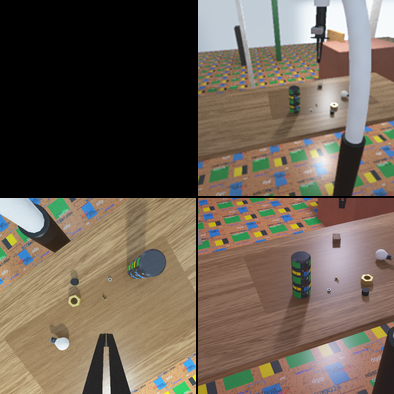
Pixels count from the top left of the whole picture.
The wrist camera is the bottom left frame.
Question: left or right of the jaws: the bulb
Answer: left

Question: L/R offset to the cap from the tips? Round it.
Answer: left: 0.09 meters

Question: What's the depth to the bulb? Round it.
Answer: 0.35 meters

Question: How far forward along the gripper's pointing direction does the nut at (71, 302) sit relative to the gripper's fingertips? Round it.
Answer: 0.22 meters

